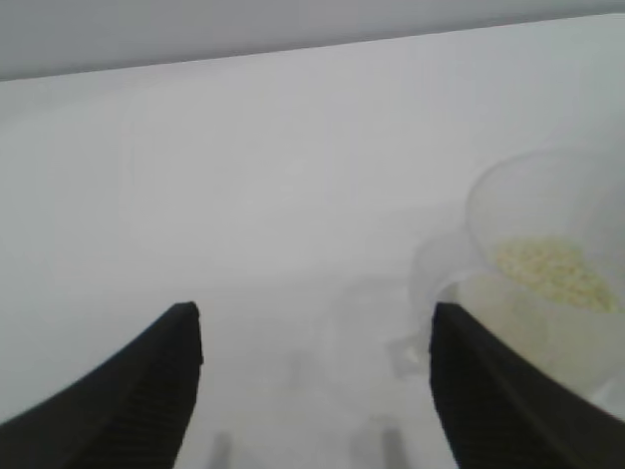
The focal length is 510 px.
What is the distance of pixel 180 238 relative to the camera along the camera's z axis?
0.884 ft

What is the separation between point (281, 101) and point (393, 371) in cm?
21.8

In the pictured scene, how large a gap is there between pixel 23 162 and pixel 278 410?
0.790 ft

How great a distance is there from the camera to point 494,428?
0.284 feet

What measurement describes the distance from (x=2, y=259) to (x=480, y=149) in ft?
0.874

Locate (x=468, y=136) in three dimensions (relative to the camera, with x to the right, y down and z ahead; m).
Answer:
(0.094, -0.059, 0.310)

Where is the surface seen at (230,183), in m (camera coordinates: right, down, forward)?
(-0.047, -0.030, 0.299)

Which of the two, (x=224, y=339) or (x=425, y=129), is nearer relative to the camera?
(x=224, y=339)

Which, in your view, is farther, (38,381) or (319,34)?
(319,34)

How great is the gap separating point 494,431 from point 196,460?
5.23 inches

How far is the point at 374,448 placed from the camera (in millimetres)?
183

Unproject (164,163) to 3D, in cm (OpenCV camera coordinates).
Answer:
(-9.1, -4.4, 31.7)

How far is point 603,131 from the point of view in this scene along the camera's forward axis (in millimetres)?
301

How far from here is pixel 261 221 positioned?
274 mm

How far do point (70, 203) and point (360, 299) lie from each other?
0.178 m

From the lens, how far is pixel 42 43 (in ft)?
1.309

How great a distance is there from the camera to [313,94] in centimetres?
35.9

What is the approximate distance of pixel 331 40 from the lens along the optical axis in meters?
0.426

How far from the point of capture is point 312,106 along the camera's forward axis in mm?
348

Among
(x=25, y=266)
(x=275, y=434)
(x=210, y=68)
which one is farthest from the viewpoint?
(x=210, y=68)

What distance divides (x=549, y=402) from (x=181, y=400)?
0.071m

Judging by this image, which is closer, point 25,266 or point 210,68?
point 25,266

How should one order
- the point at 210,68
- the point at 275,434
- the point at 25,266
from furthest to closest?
1. the point at 210,68
2. the point at 25,266
3. the point at 275,434
